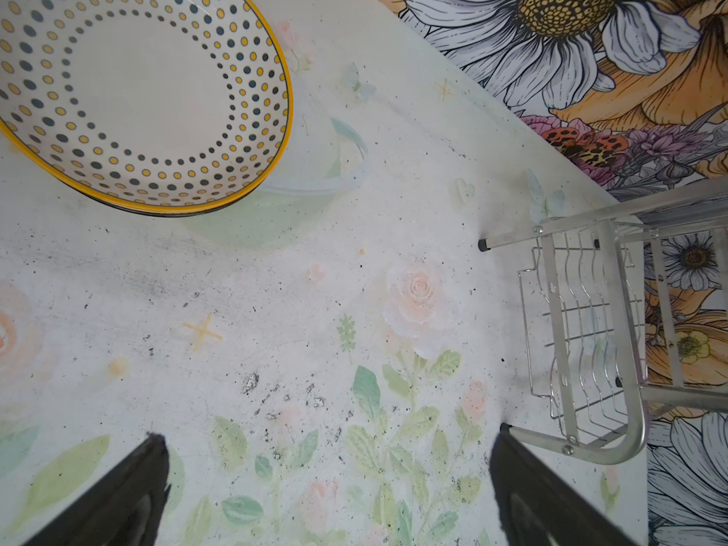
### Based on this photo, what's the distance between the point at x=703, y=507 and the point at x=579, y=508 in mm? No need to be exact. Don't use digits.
Eight hundred thirty-nine millimetres.

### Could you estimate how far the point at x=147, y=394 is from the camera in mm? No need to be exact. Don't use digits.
Two hundred forty millimetres.

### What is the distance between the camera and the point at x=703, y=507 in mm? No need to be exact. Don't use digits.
Six hundred thirty-two millimetres.

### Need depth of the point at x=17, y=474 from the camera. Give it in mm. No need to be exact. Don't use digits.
One hundred ninety-five millimetres.

